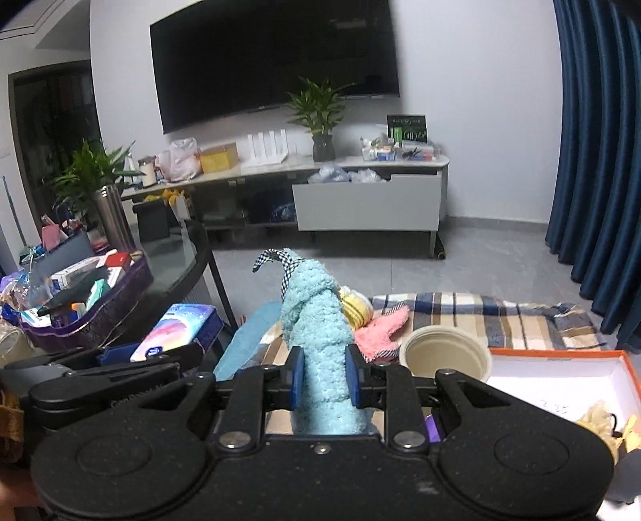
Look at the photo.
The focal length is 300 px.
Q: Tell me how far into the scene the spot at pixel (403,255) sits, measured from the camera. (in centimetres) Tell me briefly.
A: The range from the camera to the spot at pixel (403,255) is 136 cm.
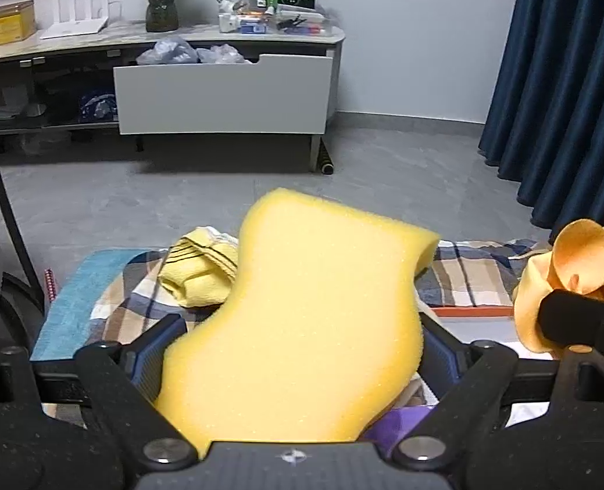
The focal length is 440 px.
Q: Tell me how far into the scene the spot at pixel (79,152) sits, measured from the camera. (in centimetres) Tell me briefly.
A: The range from the camera to the spot at pixel (79,152) is 122 cm.
